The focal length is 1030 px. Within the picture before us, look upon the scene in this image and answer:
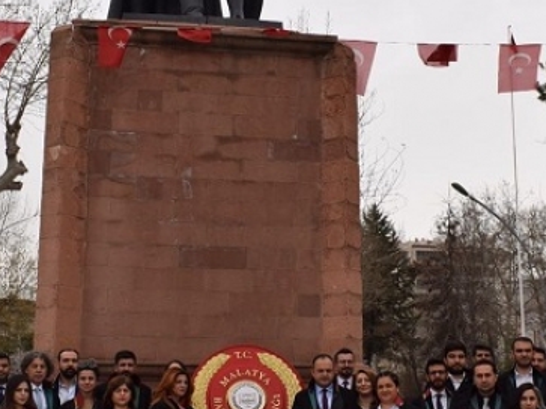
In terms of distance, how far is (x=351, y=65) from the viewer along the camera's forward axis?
446 inches

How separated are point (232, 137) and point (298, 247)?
136 cm

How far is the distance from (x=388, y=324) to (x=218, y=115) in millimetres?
36853

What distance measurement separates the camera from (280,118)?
11.1 meters

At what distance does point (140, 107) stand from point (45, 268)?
1.98 meters

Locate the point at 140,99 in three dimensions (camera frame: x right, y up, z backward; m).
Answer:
(-1.41, 1.11, -10.88)

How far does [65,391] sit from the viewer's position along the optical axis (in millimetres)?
9354

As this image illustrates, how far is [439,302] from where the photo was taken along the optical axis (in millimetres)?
50908

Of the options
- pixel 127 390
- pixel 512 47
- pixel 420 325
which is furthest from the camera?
pixel 420 325

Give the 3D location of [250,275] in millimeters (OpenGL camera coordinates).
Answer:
(-235, -742, -10668)

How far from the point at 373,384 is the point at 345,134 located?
3.03 meters

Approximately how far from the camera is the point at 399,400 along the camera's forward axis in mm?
8904

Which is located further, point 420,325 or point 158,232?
point 420,325

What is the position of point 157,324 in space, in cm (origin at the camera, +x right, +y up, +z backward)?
(-117, -121, -1038)

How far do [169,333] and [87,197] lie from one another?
162 cm

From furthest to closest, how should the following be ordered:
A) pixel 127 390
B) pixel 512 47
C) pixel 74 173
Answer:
1. pixel 512 47
2. pixel 74 173
3. pixel 127 390

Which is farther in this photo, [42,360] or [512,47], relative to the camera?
[512,47]

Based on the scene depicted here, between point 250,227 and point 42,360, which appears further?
point 250,227

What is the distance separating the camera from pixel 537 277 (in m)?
45.5

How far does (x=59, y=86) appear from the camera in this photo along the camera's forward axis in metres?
10.7

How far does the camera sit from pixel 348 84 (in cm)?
1121

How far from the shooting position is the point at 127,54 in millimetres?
10952

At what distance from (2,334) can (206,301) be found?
145 feet
